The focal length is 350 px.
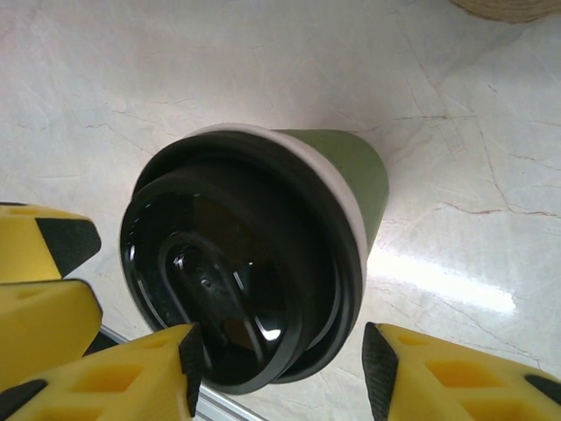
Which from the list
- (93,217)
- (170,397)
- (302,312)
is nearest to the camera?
(170,397)

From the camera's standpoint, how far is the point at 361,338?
0.781 ft

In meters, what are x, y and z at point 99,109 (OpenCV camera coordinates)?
(-0.151, -0.087, 0.292)

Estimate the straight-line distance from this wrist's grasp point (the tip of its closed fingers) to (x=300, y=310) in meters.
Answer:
0.011

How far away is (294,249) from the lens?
89mm

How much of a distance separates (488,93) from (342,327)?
13.7cm

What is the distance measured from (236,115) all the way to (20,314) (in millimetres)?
181

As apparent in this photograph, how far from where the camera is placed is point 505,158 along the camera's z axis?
168 millimetres

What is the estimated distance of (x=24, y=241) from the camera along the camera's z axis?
141 mm

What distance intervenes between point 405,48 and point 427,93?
0.083 feet

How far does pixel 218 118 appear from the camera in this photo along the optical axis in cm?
23.9

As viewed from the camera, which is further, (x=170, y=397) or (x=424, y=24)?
(x=424, y=24)

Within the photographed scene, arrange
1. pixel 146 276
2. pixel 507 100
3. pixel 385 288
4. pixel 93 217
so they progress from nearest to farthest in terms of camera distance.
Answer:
pixel 146 276 < pixel 507 100 < pixel 385 288 < pixel 93 217

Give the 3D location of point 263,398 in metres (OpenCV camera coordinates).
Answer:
(-0.012, 0.166, 0.304)

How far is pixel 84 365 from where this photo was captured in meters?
0.068

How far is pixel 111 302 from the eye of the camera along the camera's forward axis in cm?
37.3

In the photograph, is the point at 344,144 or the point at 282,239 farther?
the point at 344,144

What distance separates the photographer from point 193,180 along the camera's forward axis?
3.79 inches

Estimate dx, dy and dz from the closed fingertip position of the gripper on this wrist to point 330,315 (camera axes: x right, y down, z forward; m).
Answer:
(0.014, -0.005, 0.008)

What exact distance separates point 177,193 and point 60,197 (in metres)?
0.327

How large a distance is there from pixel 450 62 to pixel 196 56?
15.7cm

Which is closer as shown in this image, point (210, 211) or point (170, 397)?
point (170, 397)

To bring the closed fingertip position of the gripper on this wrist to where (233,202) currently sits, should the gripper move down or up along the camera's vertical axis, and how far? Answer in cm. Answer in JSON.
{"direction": "up", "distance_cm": 3.8}

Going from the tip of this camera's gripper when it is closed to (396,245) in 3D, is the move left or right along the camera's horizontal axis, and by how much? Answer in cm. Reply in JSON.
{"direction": "right", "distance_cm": 7.1}

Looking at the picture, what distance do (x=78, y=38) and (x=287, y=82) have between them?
19.4 centimetres

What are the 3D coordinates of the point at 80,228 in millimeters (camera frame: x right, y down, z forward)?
(-86, 7, 150)

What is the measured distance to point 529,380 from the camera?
6.1 centimetres
